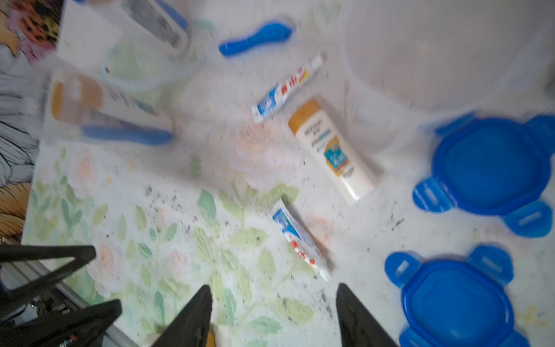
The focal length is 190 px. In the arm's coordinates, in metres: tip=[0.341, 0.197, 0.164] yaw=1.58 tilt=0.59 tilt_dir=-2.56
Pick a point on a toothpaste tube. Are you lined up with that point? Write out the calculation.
Toothpaste tube: pixel (300, 238)
Going straight down, the gripper lands at: (316, 228)
Gap right in the picture ≈ -0.018 m
Gap up in the picture ≈ -0.010 m
Picture right, in the arm's axes = (cos(yaw), sin(yaw)) = (cos(1.58), sin(1.58)) = (-0.009, 1.000)
Picture up, in the arm's axes = (-sin(yaw), cos(yaw)) = (-1.000, -0.009)
Move = gap right × picture right + gap up × picture up = -0.018 × (-0.009, 1.000) + (-0.010) × (-1.000, -0.009) = (0.010, -0.018) m
New position = tip + move = (0.341, 0.197) + (0.010, -0.018) = (0.351, 0.179) m
Length of the move = √(0.010² + (-0.018)²) = 0.021 m
Lined up (within 0.02 m)? 0.021 ≥ 0.02, so no
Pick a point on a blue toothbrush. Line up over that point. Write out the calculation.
Blue toothbrush: pixel (255, 39)
Going straight down, the gripper lands at: (316, 228)
Gap right in the picture ≈ -0.080 m
Gap up in the picture ≈ 0.234 m
Picture right, in the arm's axes = (cos(yaw), sin(yaw)) = (cos(1.58), sin(1.58)) = (-0.009, 1.000)
Picture up, in the arm's axes = (-sin(yaw), cos(yaw)) = (-1.000, -0.009)
Move = gap right × picture right + gap up × picture up = -0.080 × (-0.009, 1.000) + 0.234 × (-1.000, -0.009) = (-0.233, -0.082) m
New position = tip + move = (0.341, 0.197) + (-0.233, -0.082) = (0.108, 0.115) m
Length of the move = √((-0.233)² + (-0.082)²) = 0.247 m
Lined up before moving (within 0.02 m)? 0.247 ≥ 0.02, so no
